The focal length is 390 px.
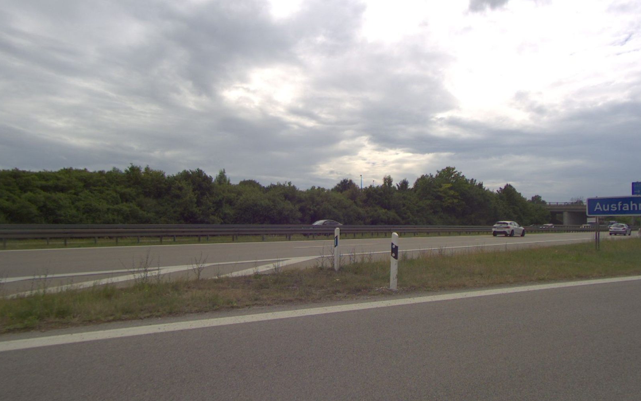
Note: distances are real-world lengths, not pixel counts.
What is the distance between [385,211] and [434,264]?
51.1 meters

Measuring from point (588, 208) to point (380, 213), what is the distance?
1535 inches

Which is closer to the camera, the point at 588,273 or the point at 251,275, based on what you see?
the point at 251,275

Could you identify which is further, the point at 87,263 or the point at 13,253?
the point at 13,253

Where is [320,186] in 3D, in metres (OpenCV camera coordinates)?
(0.01, -2.13, 63.85)

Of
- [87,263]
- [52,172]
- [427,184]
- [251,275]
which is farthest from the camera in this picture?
[427,184]

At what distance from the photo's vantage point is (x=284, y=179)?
60871mm

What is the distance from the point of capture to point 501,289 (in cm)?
765

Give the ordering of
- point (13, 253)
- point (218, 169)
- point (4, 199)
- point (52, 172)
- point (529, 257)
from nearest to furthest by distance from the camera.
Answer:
1. point (13, 253)
2. point (529, 257)
3. point (4, 199)
4. point (52, 172)
5. point (218, 169)

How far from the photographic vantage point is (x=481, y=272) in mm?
10037

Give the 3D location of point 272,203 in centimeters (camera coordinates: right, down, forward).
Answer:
(-580, 30, 4679)

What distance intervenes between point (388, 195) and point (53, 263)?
59796 mm

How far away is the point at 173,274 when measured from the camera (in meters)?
7.51

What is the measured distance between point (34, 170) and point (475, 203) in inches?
2896

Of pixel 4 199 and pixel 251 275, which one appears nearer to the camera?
pixel 251 275

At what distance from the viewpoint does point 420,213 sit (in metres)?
69.0

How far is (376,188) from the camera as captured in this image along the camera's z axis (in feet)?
217

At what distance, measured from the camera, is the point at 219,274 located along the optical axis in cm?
786

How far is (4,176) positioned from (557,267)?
3931 cm

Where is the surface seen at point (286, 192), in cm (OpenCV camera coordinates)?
(-491, -105, 5642)

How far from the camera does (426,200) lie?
241 feet

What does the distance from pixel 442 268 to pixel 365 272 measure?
260 centimetres

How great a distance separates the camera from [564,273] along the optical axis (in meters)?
9.72
